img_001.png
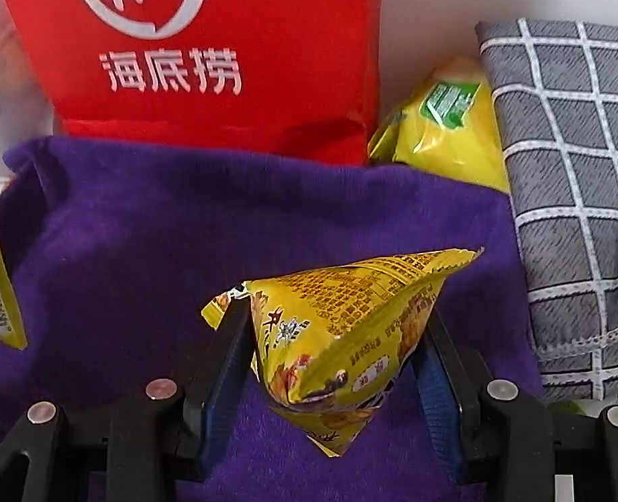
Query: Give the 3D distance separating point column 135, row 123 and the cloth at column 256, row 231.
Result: Roughly 11.0 cm
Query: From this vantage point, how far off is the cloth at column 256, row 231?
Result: Roughly 24.2 cm
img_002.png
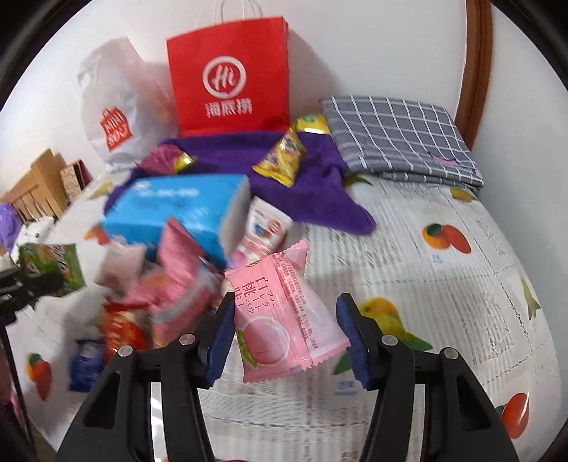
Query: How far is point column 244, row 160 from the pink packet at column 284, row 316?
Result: Roughly 32.2 cm
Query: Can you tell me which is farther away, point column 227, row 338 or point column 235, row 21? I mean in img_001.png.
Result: Point column 235, row 21
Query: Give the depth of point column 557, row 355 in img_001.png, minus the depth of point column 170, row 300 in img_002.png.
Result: 2.8 cm
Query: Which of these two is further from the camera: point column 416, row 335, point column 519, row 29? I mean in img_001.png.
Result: Point column 519, row 29
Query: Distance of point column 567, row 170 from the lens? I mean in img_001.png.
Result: Roughly 18.5 cm
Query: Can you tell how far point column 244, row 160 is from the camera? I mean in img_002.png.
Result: Roughly 35.8 cm
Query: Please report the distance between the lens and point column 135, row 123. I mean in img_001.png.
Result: Roughly 24.6 cm
